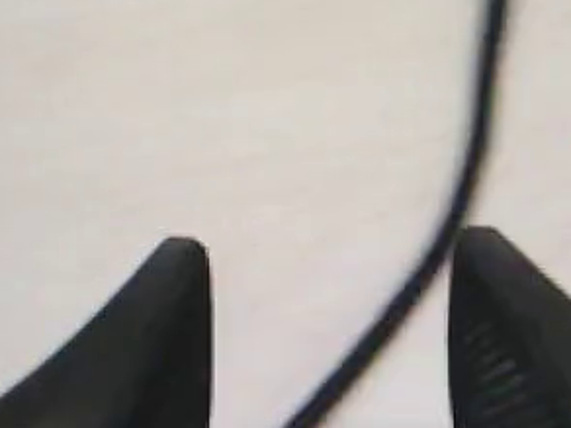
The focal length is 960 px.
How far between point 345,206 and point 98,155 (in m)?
0.077

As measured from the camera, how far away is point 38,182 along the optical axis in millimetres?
293

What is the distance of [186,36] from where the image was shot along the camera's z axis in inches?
11.88

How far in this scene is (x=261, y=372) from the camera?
263 millimetres

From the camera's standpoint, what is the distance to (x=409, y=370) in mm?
257

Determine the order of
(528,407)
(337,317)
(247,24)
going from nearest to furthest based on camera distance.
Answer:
(528,407) → (337,317) → (247,24)

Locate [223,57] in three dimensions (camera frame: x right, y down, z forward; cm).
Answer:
(-1.9, -4.9, 29.7)

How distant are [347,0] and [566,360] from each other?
22.5 cm

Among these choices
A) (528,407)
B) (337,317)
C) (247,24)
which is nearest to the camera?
(528,407)

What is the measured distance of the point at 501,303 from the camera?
0.318ft

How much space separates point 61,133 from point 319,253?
0.090 m

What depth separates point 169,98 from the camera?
29.5 cm

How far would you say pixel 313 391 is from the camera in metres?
0.259

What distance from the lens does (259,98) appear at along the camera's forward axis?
29.0cm

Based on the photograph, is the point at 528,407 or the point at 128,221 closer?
the point at 528,407

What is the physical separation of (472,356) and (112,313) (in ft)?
0.127

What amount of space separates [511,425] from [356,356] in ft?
0.554

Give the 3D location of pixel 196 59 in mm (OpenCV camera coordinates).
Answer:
(-28, -48, 298)

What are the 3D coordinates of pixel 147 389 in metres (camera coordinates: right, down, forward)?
(-0.012, 0.015, 0.084)

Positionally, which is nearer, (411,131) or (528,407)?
(528,407)

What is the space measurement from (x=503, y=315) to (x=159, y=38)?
227 mm

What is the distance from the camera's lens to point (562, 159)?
268 mm
